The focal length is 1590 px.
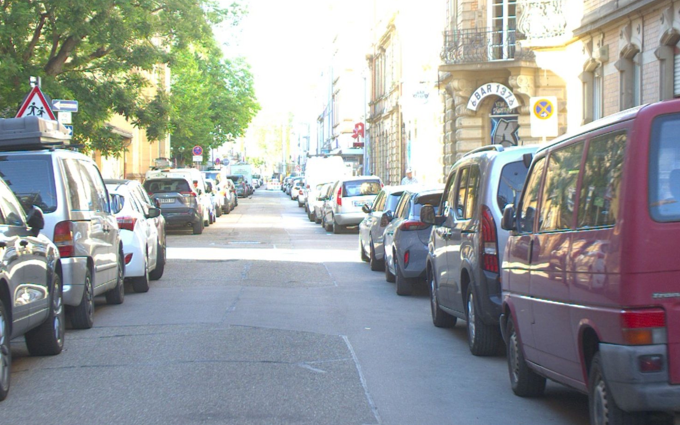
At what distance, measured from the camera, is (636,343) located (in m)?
7.89

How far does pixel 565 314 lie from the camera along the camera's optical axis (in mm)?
9672

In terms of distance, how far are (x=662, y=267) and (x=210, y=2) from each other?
42.2 metres

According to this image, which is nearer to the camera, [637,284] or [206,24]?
[637,284]

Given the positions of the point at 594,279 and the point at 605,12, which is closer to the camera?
the point at 594,279

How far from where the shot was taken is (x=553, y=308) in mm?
9875

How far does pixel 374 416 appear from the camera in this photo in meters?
10.3

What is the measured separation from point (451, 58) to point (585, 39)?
1029 inches

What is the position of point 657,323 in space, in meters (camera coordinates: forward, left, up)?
(7.83, -1.55, -0.54)

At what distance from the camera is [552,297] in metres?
9.99

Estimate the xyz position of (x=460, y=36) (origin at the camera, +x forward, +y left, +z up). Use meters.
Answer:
(51.82, -3.93, 5.68)

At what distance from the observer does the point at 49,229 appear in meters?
13.1

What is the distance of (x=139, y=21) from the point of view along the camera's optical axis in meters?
45.1

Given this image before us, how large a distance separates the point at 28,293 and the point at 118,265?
6.02 metres

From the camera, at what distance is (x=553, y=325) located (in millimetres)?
10105

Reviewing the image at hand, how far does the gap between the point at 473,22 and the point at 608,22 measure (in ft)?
65.1

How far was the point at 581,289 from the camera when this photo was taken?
831 cm

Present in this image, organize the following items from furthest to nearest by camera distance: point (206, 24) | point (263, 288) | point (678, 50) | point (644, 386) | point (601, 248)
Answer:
point (206, 24)
point (678, 50)
point (263, 288)
point (601, 248)
point (644, 386)

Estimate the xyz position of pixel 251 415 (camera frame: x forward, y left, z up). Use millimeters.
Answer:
(10171, 567, -1286)

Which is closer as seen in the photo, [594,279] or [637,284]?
[637,284]

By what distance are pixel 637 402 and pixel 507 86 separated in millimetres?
36813

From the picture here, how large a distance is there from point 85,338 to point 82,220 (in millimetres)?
1233

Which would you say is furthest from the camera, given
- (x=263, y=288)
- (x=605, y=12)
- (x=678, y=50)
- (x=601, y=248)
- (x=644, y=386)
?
(x=605, y=12)
